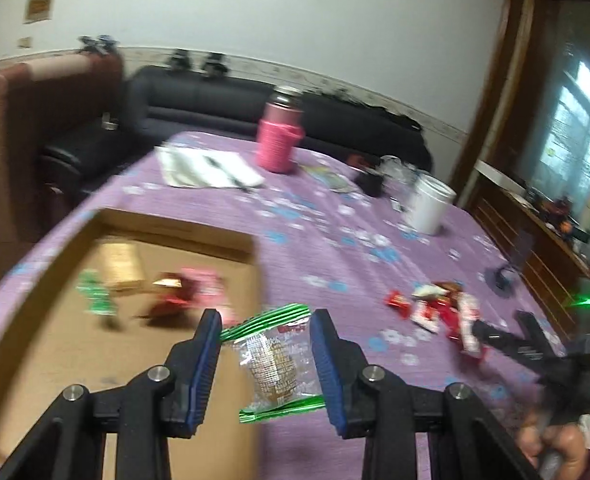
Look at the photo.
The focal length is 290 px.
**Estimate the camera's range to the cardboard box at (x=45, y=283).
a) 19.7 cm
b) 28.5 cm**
a

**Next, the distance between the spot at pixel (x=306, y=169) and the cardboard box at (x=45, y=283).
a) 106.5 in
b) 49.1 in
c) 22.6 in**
c

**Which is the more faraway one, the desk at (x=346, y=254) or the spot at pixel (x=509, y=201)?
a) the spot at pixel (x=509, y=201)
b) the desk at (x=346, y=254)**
a

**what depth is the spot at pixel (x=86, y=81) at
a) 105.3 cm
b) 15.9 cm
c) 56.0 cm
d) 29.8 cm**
a

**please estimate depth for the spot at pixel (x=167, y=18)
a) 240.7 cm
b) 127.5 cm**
b

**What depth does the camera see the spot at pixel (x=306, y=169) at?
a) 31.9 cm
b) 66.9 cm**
b

